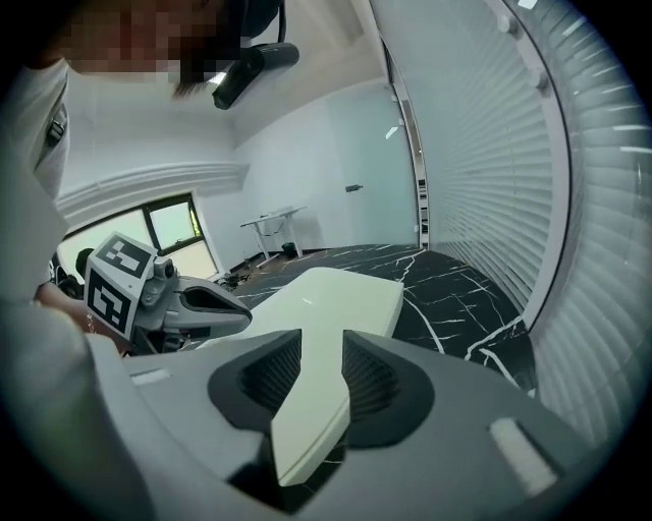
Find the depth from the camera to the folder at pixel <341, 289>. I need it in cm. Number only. 31
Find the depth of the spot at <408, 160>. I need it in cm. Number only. 159
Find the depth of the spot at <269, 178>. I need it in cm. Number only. 262
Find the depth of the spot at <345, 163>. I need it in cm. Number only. 186
